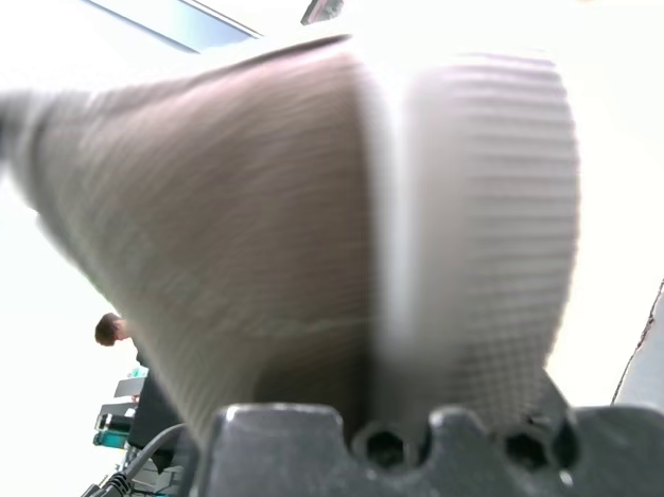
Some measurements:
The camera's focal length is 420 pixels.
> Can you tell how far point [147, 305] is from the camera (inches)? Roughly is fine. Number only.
3
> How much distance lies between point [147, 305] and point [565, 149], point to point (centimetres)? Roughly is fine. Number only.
7
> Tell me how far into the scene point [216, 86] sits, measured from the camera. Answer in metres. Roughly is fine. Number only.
0.06
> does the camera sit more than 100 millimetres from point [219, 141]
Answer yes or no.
no
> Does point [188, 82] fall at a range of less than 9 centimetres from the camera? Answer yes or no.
yes
